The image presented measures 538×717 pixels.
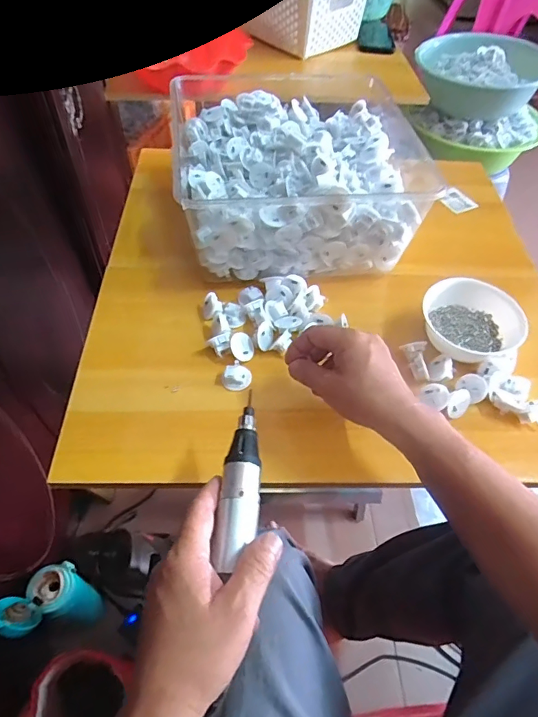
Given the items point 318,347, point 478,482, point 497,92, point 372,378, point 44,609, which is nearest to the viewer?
point 478,482

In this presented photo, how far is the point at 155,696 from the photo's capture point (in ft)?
0.843

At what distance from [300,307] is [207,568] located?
0.329m

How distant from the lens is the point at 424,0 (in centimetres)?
208.6

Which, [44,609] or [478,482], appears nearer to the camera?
[478,482]

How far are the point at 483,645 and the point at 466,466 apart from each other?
260 millimetres

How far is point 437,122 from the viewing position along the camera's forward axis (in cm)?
100.0

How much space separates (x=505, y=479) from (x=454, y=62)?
38.30 inches

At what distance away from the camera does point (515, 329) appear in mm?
525

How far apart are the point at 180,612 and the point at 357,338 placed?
25.2 cm

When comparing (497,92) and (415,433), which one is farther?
(497,92)

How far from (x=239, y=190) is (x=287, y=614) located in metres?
0.459

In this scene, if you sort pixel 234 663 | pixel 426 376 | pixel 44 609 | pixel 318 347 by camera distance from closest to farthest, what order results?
1. pixel 234 663
2. pixel 318 347
3. pixel 426 376
4. pixel 44 609

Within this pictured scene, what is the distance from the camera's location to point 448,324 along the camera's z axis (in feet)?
1.840

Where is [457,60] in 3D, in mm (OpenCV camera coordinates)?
(396, -625, 965)

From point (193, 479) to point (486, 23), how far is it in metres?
1.930

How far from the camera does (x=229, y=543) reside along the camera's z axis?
0.337 m

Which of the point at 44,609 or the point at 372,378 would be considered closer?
the point at 372,378

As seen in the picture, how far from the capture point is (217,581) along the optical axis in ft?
0.996

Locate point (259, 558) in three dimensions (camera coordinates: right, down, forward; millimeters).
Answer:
(-7, 135, 311)

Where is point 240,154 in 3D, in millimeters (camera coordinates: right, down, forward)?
(-36, -258, 583)

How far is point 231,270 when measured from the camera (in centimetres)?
57.3

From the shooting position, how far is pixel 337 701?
0.412 metres
